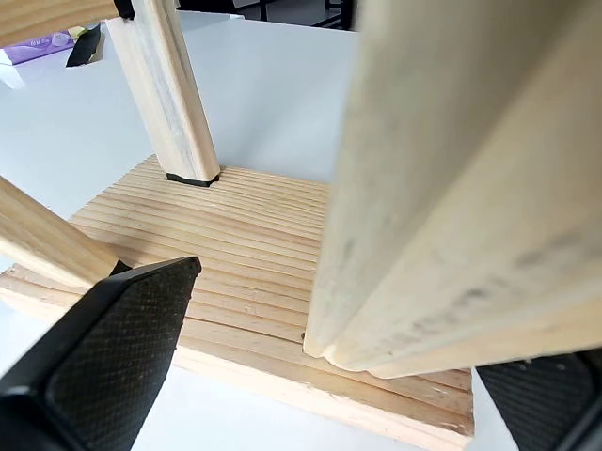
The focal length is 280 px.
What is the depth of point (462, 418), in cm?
10.3
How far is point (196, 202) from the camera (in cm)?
19.8
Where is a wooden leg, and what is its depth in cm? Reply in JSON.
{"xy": [42, 241], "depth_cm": 12.5}
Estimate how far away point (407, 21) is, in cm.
3.8
